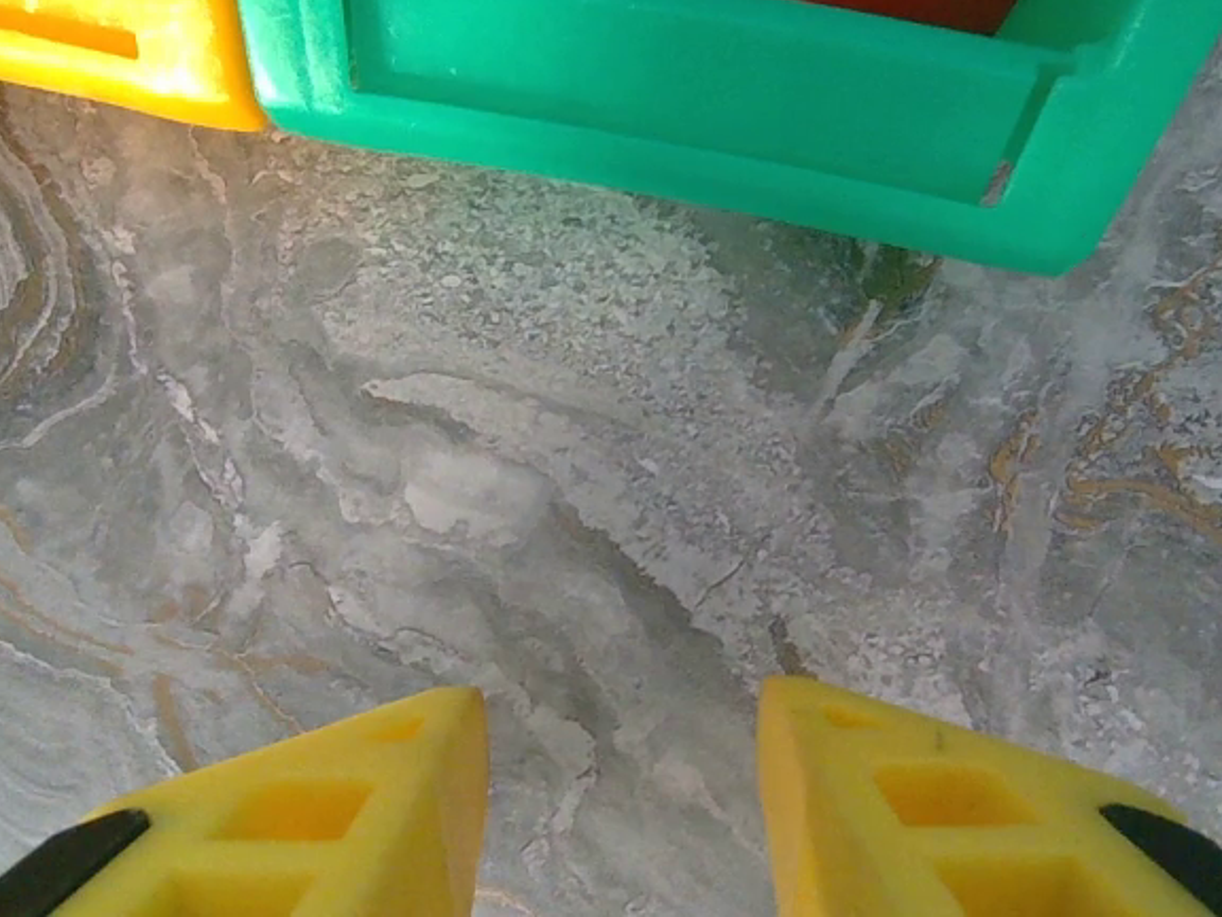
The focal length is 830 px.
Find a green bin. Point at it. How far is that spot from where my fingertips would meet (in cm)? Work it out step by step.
Where the fingertips would meet: at (623, 722), depth ≈ 9.3 cm
Green bin: at (675, 90), depth ≈ 11.0 cm
Forward = object depth − fingertip depth = 11.0 − 9.3 = 1.7 cm
Right of the fingertips ≈ 0.7 cm
Down from the fingertips ≈ -7.8 cm
Total distance = √(forward² + right² + down²) = √(1.7² + 0.7² + (-7.8)²) = 8.0 cm
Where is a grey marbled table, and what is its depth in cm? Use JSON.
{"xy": [569, 472], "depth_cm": 14.2}
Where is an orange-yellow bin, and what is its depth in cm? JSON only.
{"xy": [81, 5], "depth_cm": 11.8}
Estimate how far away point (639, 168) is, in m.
0.12
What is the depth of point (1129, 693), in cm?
13.0
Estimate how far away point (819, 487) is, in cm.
13.9
